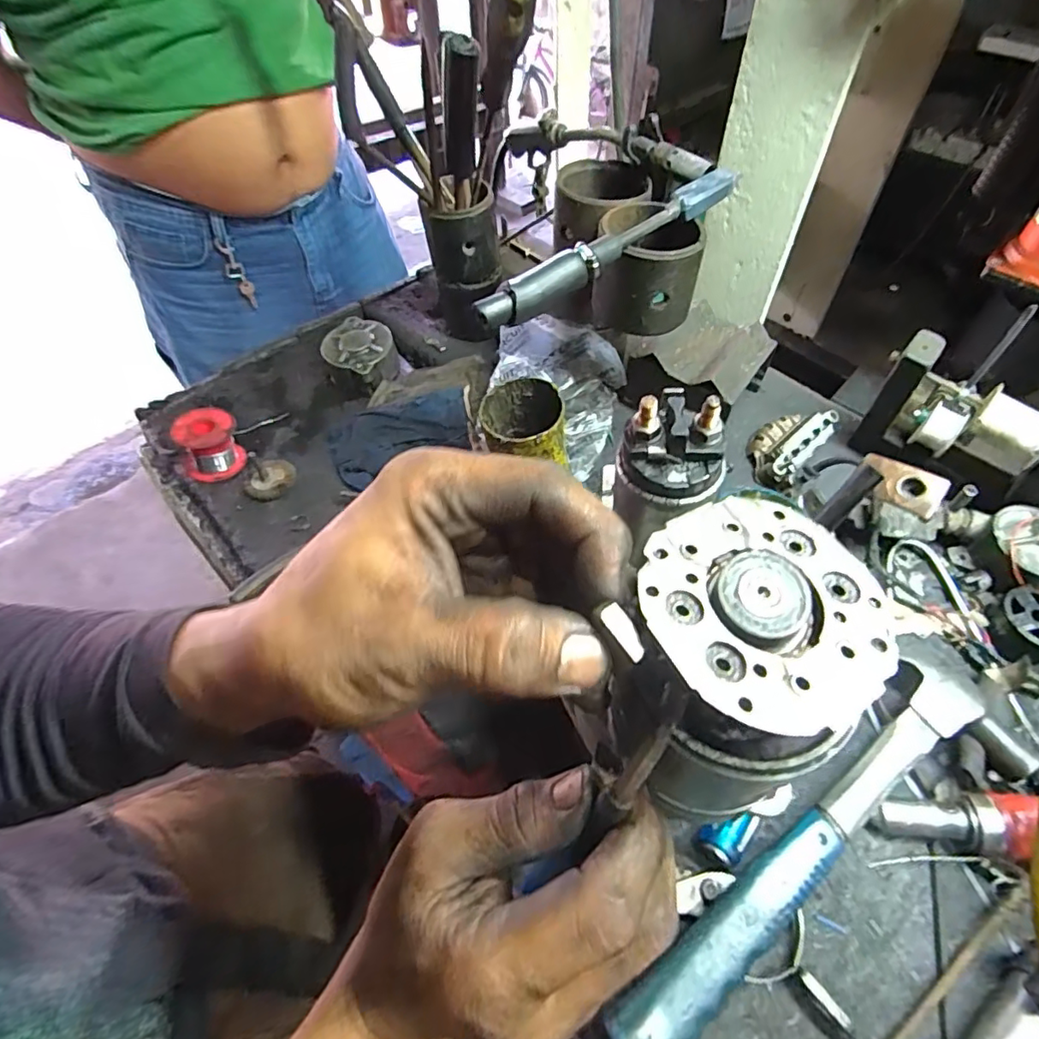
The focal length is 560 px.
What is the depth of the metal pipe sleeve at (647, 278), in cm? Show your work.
Edge pixels: (647, 203), (647, 337)
Actual size ≈ 11.5 cm
Size in pixels = 337 - 203 = 134 px
Depth = focal length * actual size / size in pixels = 560 * 11.5 / 134 = 48.1 cm
